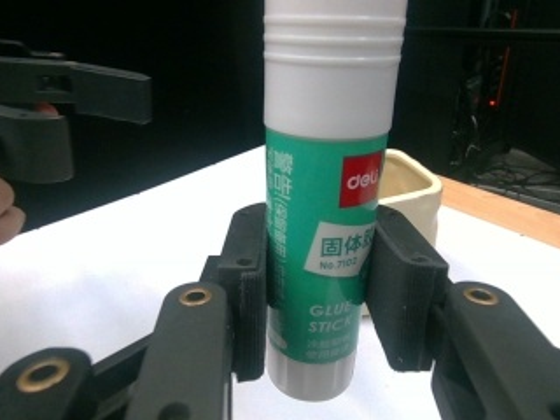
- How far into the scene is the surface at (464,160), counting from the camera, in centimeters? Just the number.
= 188
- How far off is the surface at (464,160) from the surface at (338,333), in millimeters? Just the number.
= 2015
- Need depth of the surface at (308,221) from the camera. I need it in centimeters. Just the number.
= 7
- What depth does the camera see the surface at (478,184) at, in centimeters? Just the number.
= 184
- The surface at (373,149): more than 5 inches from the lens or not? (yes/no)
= no
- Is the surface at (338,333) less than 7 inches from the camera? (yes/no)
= yes
